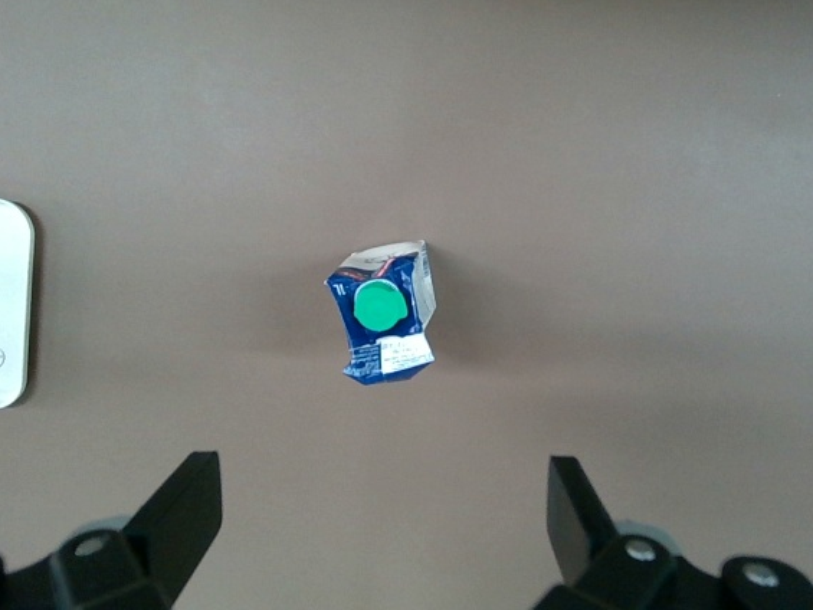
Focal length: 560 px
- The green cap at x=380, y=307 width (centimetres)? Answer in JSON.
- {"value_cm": 3.4}
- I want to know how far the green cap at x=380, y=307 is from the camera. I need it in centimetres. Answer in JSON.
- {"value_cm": 36.9}
